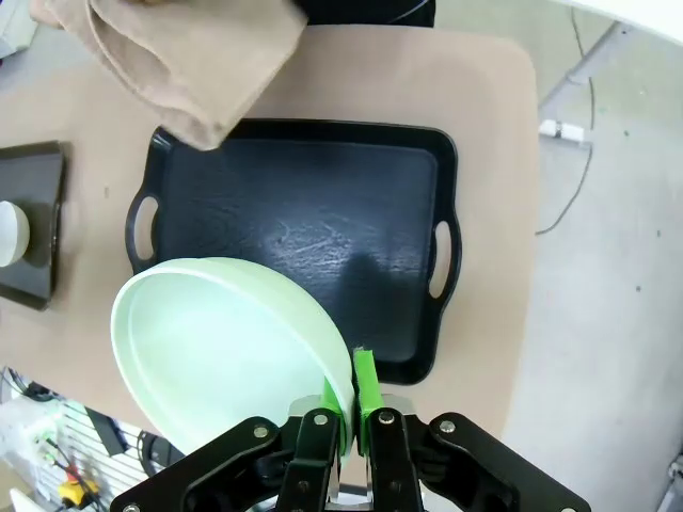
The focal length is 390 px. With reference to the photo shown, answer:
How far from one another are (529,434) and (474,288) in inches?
46.81

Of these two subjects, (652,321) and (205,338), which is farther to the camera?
(652,321)

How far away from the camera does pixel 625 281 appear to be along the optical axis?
1195 millimetres

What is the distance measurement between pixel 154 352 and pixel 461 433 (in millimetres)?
136

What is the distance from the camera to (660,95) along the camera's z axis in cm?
112.3

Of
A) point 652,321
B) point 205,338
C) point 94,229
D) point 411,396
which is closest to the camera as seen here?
point 205,338

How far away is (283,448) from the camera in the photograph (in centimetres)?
9.9

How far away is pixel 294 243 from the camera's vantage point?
0.452 metres

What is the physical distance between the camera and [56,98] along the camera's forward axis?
514mm

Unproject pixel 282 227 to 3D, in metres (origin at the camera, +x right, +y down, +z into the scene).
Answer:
(-0.076, -0.044, 0.454)

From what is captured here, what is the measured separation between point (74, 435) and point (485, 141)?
1.027 metres

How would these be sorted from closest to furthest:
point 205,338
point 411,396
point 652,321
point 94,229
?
point 205,338
point 411,396
point 94,229
point 652,321

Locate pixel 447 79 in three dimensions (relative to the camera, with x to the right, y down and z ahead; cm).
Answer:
(12.1, -22.3, 41.9)

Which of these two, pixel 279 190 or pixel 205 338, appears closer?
pixel 205 338

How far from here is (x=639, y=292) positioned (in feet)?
3.889

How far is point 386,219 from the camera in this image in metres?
0.435

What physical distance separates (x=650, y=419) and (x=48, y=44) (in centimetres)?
348.9

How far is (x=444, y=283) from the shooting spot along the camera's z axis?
0.424 m

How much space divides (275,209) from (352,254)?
0.107m

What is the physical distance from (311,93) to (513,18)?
49.27 inches

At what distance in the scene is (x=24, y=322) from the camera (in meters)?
0.544

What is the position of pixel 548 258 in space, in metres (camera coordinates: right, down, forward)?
(0.712, -0.022, 1.245)

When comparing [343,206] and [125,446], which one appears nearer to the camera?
[343,206]
